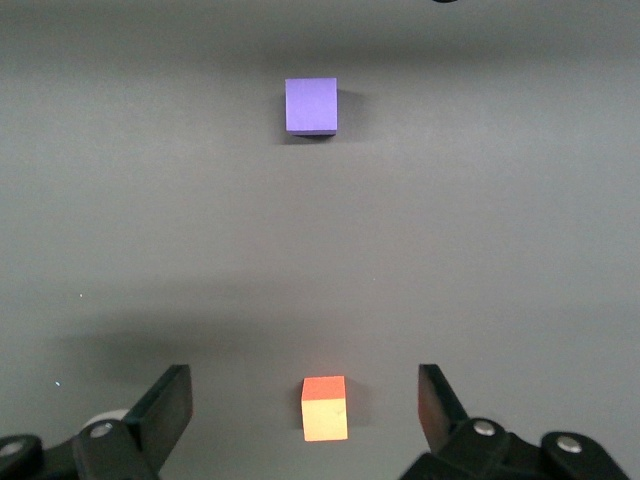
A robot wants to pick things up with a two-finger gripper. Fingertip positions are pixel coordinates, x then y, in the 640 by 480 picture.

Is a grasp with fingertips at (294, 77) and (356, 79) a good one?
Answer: No

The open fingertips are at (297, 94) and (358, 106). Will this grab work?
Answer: No

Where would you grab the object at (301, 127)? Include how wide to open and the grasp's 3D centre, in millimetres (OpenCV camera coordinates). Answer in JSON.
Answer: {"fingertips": [[280, 109], [343, 109]], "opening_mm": 80, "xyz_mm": [-13, -167, 489]}

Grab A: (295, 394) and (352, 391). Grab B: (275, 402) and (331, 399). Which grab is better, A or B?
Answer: A

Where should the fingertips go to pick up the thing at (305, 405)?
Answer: [[297, 408], [352, 405]]

